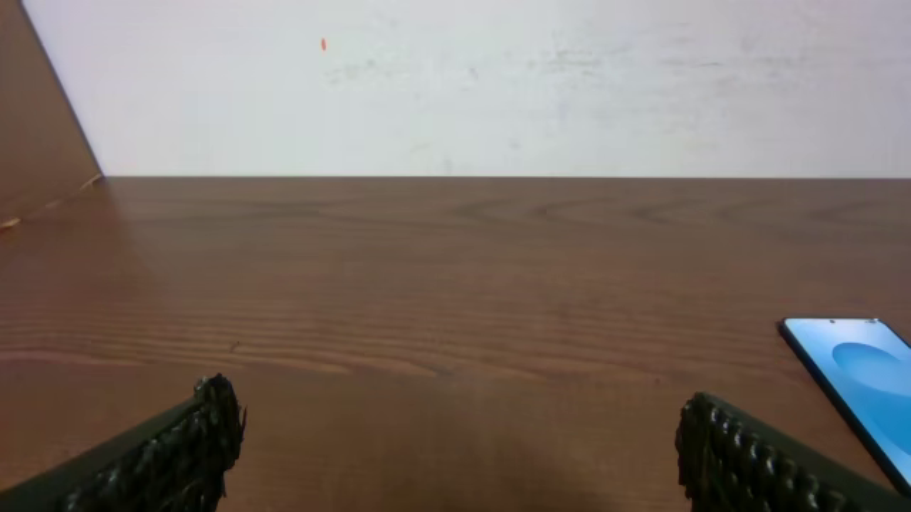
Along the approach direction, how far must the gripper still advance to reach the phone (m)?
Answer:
0.187 m along the approach axis.
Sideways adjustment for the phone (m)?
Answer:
It comes to 0.274 m to the right.
